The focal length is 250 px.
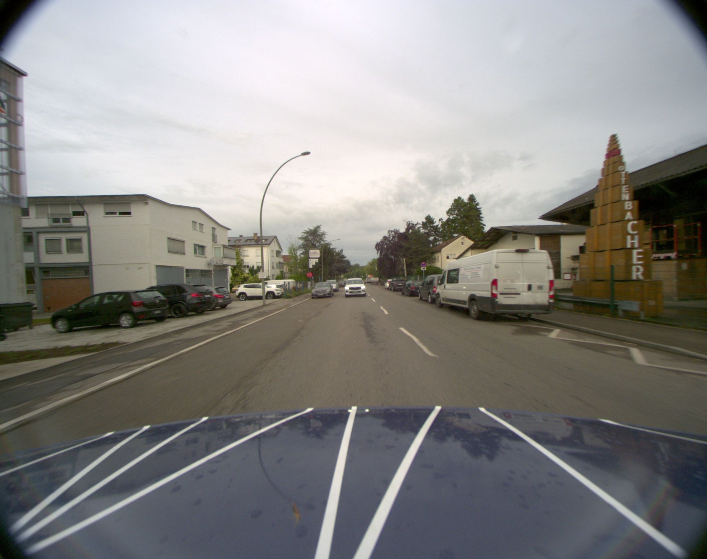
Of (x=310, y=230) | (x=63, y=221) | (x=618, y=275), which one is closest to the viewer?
(x=618, y=275)

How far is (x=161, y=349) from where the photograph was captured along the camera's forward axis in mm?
6560

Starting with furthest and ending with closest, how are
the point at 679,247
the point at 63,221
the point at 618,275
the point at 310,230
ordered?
the point at 310,230, the point at 63,221, the point at 679,247, the point at 618,275

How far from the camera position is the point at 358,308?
13.7 m

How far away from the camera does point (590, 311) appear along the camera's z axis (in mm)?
9489

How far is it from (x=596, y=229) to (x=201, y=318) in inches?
687

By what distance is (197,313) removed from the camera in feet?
41.4

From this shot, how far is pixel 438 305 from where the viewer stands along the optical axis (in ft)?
43.3

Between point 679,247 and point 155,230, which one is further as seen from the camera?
point 155,230

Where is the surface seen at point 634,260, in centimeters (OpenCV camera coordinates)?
(948, -74, 841)

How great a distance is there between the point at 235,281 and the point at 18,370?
4759cm

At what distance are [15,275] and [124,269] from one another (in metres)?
10.5

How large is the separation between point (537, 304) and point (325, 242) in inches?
1982

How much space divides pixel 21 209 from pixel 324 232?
45.4 metres

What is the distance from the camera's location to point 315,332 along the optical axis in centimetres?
804

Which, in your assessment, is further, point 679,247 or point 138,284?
point 138,284

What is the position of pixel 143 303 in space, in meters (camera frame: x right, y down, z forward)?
(-8.44, 0.83, 9.89)

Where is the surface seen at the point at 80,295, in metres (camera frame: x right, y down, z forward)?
(-24.17, 1.18, 21.87)

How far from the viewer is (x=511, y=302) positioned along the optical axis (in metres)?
8.03

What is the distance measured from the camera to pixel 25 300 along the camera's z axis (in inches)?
483

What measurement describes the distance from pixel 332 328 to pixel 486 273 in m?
5.60

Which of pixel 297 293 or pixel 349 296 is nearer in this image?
pixel 349 296

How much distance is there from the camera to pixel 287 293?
22573mm
